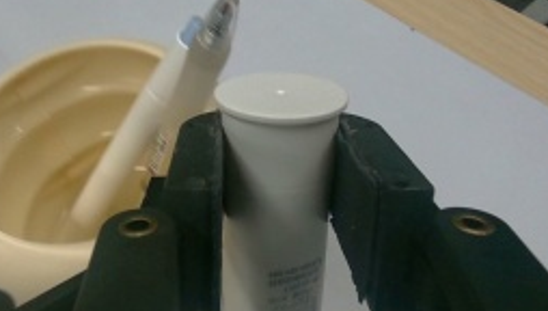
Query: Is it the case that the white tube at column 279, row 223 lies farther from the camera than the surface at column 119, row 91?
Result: No
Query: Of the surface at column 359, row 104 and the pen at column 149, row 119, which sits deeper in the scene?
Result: The surface at column 359, row 104
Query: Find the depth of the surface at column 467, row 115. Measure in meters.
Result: 0.286 m
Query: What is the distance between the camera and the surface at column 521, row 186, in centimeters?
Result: 26.2 cm
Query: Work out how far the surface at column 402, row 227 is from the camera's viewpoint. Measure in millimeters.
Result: 76 mm
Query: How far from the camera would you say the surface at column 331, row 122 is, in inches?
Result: 3.7 in
